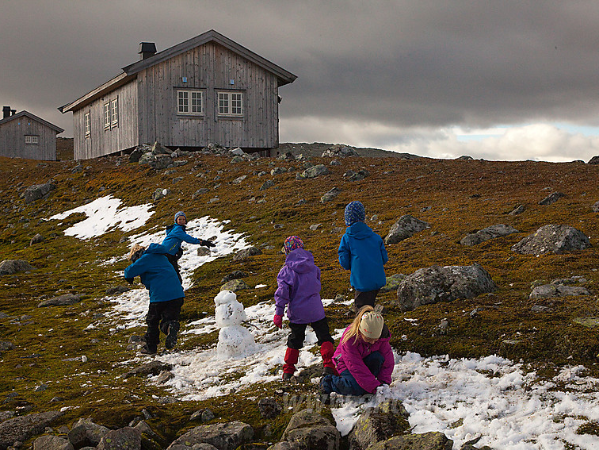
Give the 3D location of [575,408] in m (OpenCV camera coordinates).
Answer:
(2.76, 1.83, 5.59)

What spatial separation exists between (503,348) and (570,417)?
5.53 feet

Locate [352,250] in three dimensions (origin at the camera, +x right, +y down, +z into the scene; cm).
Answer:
(82, 39, 856)

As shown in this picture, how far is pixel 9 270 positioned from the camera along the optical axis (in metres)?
18.4

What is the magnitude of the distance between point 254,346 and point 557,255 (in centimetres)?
648

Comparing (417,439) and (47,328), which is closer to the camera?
(417,439)

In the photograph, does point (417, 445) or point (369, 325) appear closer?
point (417, 445)

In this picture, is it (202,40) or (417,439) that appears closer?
(417,439)

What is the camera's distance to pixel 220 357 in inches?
352

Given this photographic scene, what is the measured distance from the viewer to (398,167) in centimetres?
2520

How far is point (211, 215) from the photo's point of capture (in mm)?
20396

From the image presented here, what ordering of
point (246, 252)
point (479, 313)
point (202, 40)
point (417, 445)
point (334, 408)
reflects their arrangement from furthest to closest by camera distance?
1. point (202, 40)
2. point (246, 252)
3. point (479, 313)
4. point (334, 408)
5. point (417, 445)

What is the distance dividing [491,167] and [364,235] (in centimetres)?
1806

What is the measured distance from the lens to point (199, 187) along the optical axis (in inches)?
978

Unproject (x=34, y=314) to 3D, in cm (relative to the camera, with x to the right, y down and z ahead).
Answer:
(-645, 218, 1335)

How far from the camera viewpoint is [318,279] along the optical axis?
26.2 feet

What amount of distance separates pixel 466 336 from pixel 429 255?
4.95 metres

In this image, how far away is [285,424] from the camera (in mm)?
6104

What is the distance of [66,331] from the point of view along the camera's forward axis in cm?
1172

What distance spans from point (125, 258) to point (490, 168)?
51.5ft

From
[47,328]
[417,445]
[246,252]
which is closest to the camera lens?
[417,445]

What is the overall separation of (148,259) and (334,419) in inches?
200

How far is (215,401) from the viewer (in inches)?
274
